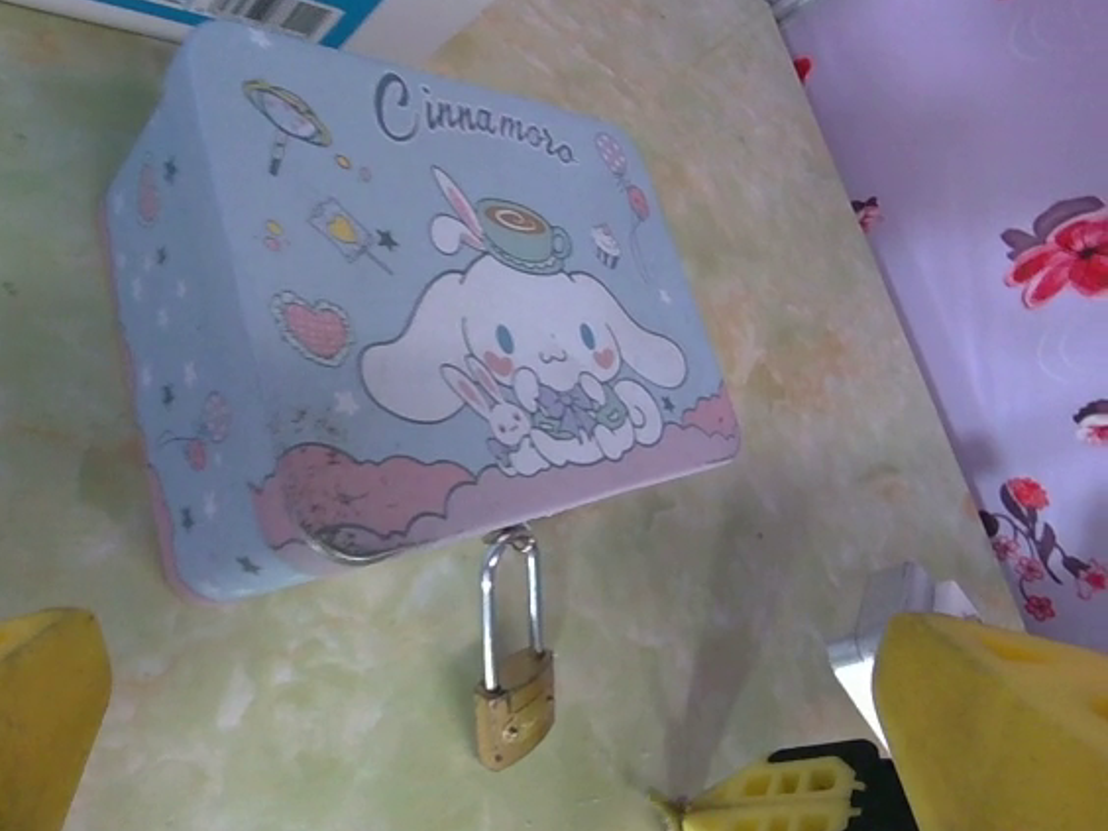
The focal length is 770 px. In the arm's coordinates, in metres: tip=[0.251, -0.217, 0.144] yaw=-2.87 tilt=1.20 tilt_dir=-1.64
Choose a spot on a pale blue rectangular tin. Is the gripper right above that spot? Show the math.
Pale blue rectangular tin: at (419, 283)
Spot straight below the gripper: (130, 708)
Error right in the picture: about 0.021 m
Error up in the picture: about 0.091 m
Picture right, in the arm's axes = (cos(yaw), sin(yaw)) = (cos(-2.87), sin(-2.87)) = (-0.963, -0.268)
Picture up, in the arm's axes = (-sin(yaw), cos(yaw)) = (0.268, -0.963)
Move = error right * picture right + error up * picture up = 0.021 * (-0.963, -0.268) + 0.091 * (0.268, -0.963) = (0.004, -0.093) m
Goal = tip + move = (0.251, -0.217) + (0.004, -0.093) = (0.255, -0.310) m
Length of the move = sqrt(0.004^2 + (-0.093)^2) = 0.093 m
Lined up (within 0.02 m)? 0.093 >= 0.02, so no
